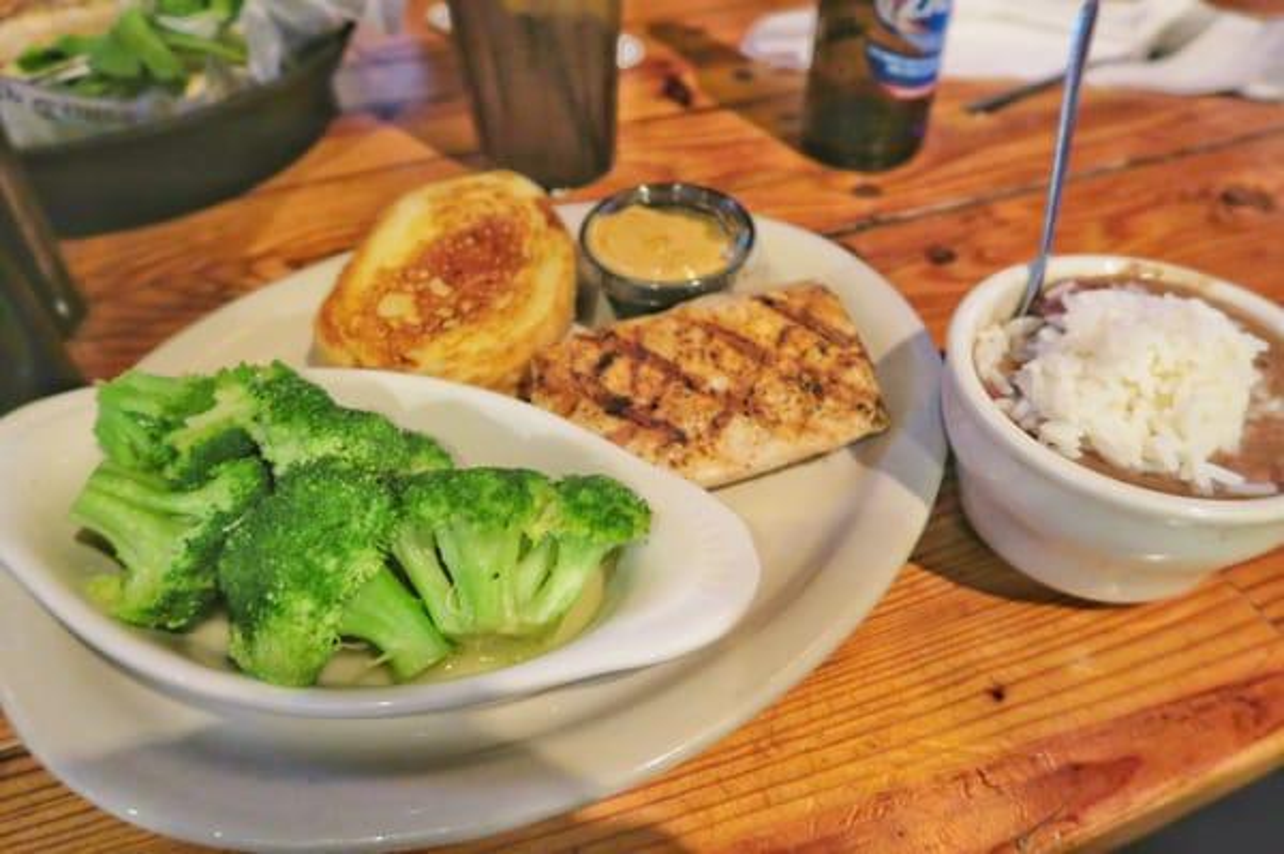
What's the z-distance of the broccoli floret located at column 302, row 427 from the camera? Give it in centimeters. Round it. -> 40
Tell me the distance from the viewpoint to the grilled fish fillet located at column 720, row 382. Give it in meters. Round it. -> 0.45
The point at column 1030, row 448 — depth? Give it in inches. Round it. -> 15
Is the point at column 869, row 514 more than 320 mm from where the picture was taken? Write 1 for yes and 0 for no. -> 1
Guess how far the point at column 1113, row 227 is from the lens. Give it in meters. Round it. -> 0.58
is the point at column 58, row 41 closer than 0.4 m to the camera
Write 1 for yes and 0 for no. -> 0
